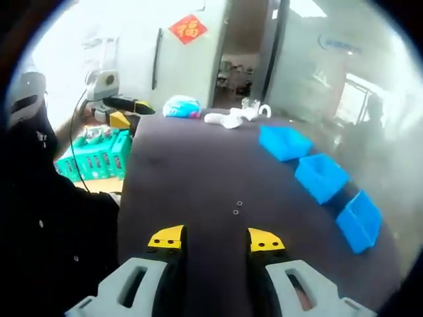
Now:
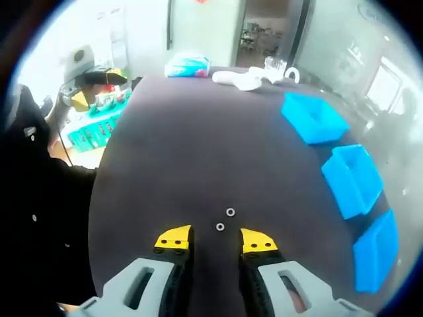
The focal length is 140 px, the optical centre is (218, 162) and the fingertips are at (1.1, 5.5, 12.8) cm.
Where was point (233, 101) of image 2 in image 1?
[223, 136]
